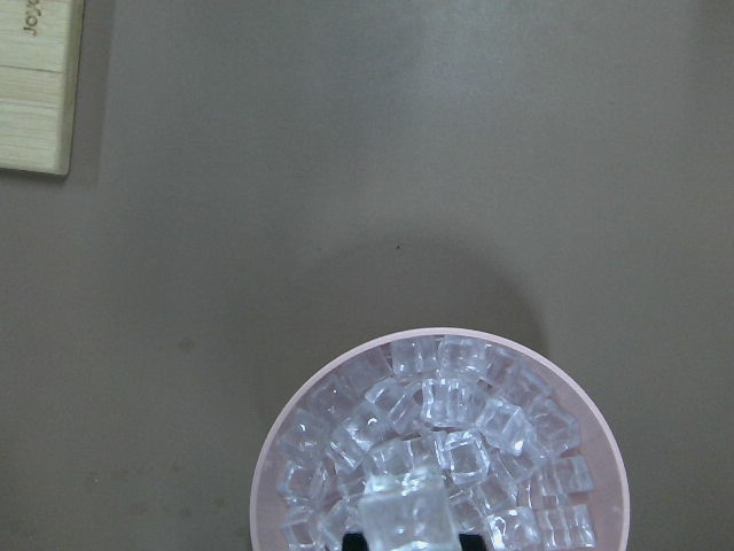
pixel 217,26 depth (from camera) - 0.355 m
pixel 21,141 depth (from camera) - 0.346 m
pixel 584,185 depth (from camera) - 0.360 m
